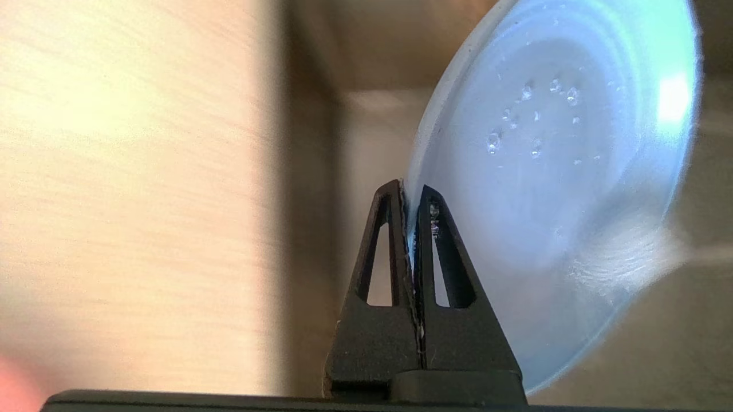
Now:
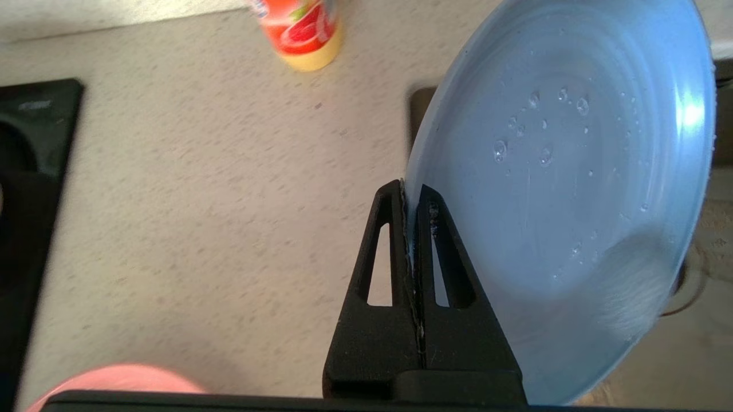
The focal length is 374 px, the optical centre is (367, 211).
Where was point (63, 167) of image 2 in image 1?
out of view
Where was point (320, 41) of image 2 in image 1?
out of view
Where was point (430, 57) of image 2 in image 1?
out of view
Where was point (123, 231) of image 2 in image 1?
out of view
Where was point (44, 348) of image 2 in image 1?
out of view
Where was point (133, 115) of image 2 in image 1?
out of view
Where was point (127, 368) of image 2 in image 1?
out of view
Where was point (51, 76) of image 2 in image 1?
out of view
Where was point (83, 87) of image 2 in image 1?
out of view
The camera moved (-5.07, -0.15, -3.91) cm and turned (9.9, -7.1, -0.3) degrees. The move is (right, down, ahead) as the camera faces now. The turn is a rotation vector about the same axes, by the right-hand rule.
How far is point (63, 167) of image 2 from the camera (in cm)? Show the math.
In image 1: out of view, so can't triangulate
Estimated depth ≈ 32.1 cm
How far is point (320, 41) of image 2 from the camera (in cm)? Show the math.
In image 1: out of view, so can't triangulate
Estimated depth ≈ 28.6 cm
